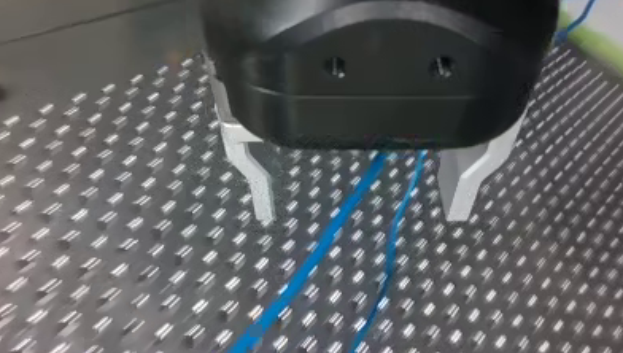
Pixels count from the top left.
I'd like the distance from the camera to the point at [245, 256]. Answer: approximately 27.0 cm
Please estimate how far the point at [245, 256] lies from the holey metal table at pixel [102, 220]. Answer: approximately 7.9 cm
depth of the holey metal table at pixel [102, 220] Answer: approximately 26.4 cm
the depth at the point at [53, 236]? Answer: approximately 25.2 cm
